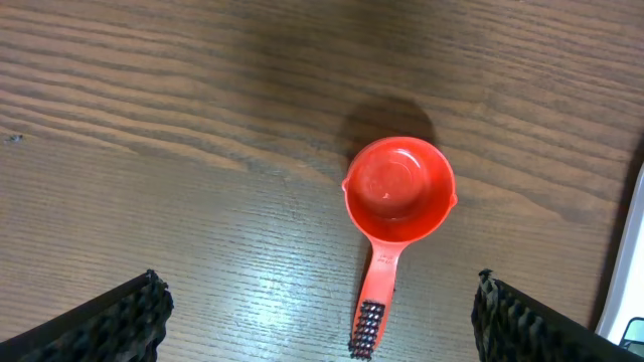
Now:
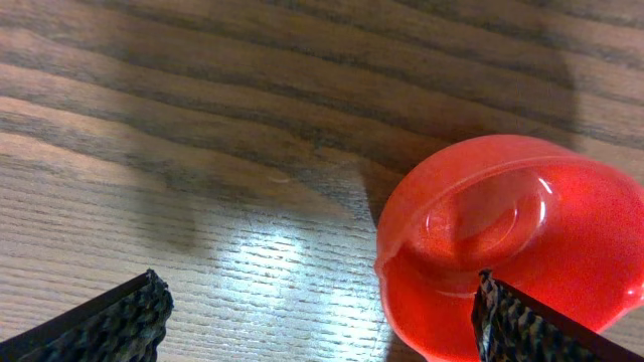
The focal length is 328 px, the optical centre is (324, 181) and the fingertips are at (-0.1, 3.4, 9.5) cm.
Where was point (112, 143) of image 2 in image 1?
[225, 148]
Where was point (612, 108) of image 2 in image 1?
[449, 132]
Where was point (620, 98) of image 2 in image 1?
[452, 127]
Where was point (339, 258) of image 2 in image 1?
[329, 207]
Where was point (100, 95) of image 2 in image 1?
[224, 126]
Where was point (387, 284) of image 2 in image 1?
[347, 194]
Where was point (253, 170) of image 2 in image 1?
[289, 161]
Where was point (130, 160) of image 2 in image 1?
[232, 156]
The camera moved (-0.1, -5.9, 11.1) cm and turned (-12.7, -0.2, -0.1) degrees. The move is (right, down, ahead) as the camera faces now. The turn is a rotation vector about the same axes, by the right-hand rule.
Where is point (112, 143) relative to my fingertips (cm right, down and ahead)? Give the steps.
In image 1: (225, 148)
Lens distortion: small
With the camera's turn undone = (225, 148) rotated by (12.7, 0.2, 0.1) degrees = (222, 71)
Disparity in x = 222 − 112 = 110 px
Pixels from centre = 222 − 324 = -102 px
Depth = (focal length × move right − pixels from centre × move ahead) ÷ disparity = (328 × (-0.1) − (-102) × 11.1) ÷ 110 = (-32.8 − (-1132.2)) ÷ 110 = 1099.4 ÷ 110 = 10.0 cm
Right of the camera = (x − centre x) × depth ÷ focal length = (112 − 324) × 10.0 ÷ 328 = -6.5 cm
Down from the camera = (y − centre y) × depth ÷ focal length = (143 − 181) × 10.0 ÷ 328 = -1.2 cm
Offset = (right, down, depth) − fingertips = (-6.5, -1.2, 10.0) − (-0.1, 3.4, 9.5) = (-6.4, -4.6, 0.5) cm
Is that point where the fingertips would close? no
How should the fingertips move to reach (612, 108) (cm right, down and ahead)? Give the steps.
In image 1: (449, 132)
Lens distortion: small
With the camera's turn undone = (449, 132) rotated by (12.7, 0.2, 0.1) degrees = (458, 54)
Disparity in x = 458 − 612 = -154 px
Pixels from centre = 458 − 324 = 134 px
Depth = (focal length × move right − pixels from centre × move ahead) ÷ disparity = (328 × (-0.1) − 134 × 11.1) ÷ (-154) = (-32.8 − 1487.4) ÷ (-154) = -1520.2 ÷ (-154) = 9.9 cm
Right of the camera = (x − centre x) × depth ÷ focal length = (612 − 324) × 9.9 ÷ 328 = 8.7 cm
Down from the camera = (y − centre y) × depth ÷ focal length = (108 − 181) × 9.9 ÷ 328 = -2.2 cm
Offset = (right, down, depth) − fingertips = (8.7, -2.2, 9.9) − (-0.1, 3.4, 9.5) = (8.8, -5.6, 0.4) cm
Is that point where the fingertips would close? no
